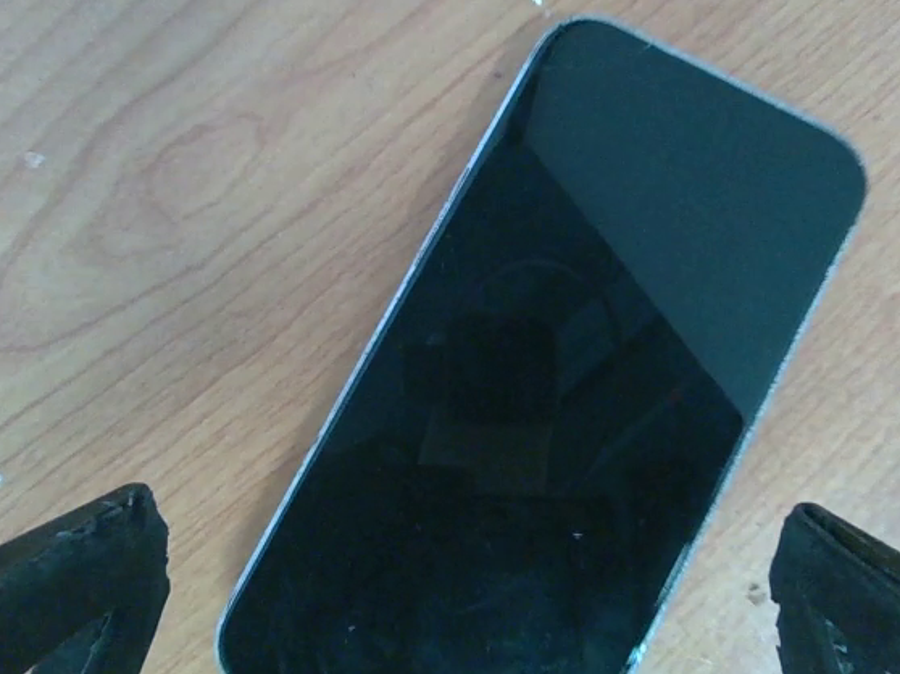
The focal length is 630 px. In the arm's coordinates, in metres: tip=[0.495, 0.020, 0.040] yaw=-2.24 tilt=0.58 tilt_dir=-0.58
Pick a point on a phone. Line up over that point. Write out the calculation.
Phone: at (494, 510)
Going straight down, the gripper lands at: (482, 487)
Error right in the image ≈ 0.002 m
Error up in the image ≈ -0.005 m
Image right, in the arm's axes = (cos(yaw), sin(yaw)) = (cos(-2.24), sin(-2.24)) = (-0.620, -0.784)
Image up, in the arm's axes = (-sin(yaw), cos(yaw)) = (0.784, -0.620)
Move = error right × image right + error up × image up = 0.002 × (-0.620, -0.784) + (-0.005) × (0.784, -0.620) = (-0.005, 0.002) m
Goal = tip + move = (0.495, 0.020) + (-0.005, 0.002) = (0.490, 0.022) m
Distance to move = √((-0.005)² + 0.002²) = 0.005 m
Already lined up (within 0.02 m)? 0.005 < 0.02, so yes
